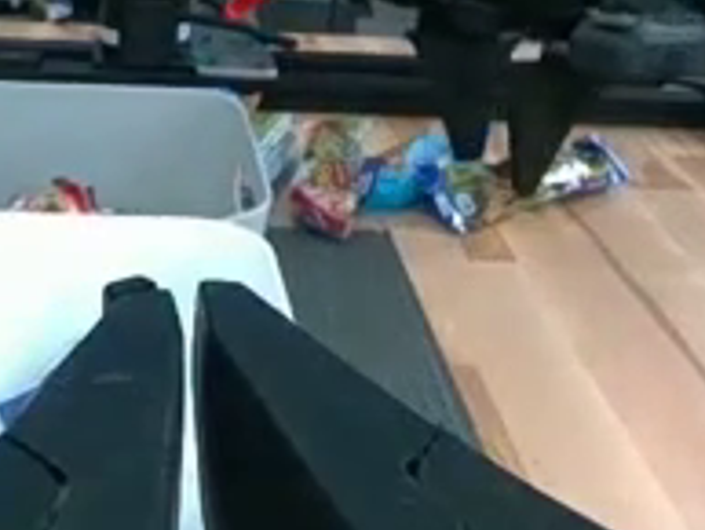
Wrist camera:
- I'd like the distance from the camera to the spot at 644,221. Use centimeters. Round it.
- about 65 cm
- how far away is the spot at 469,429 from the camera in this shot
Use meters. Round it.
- about 0.45 m
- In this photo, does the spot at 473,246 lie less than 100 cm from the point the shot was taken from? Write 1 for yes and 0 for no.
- 1
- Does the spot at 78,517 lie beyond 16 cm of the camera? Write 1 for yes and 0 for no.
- 0
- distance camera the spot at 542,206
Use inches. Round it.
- about 26 in
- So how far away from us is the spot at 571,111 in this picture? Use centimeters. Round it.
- about 59 cm
